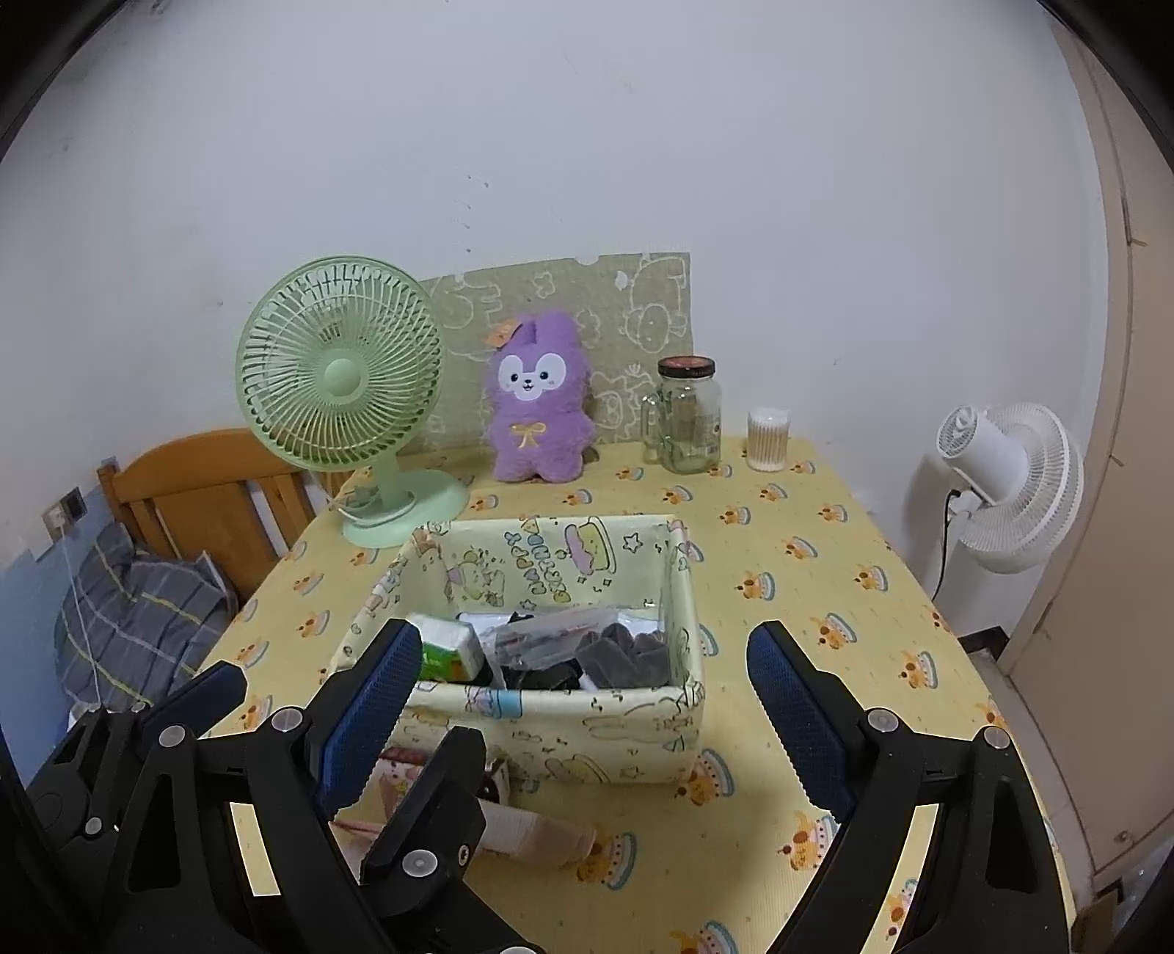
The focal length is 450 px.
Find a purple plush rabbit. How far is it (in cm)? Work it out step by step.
Location: (540, 428)
Edges: (490, 399), (585, 396)
Apparent size = √((585 − 490)² + (399 − 396)²) = 95 px
Real size ≈ 12.4 cm
Distance = focal length × real size ÷ apparent size = 450 × 12.4 ÷ 95 = 58.7 cm
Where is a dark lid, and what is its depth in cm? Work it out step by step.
Location: (687, 365)
Edges: (657, 367), (715, 367)
Apparent size = 715 − 657 = 58 px
Real size ≈ 7.0 cm
Distance = focal length × real size ÷ apparent size = 450 × 7.0 ÷ 58 = 54.3 cm
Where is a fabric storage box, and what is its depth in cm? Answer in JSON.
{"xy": [536, 561], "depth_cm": 33.1}
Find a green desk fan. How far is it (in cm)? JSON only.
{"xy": [340, 352], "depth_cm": 35.1}
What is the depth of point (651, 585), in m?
0.330
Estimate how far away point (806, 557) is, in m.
0.398
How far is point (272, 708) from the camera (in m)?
0.286
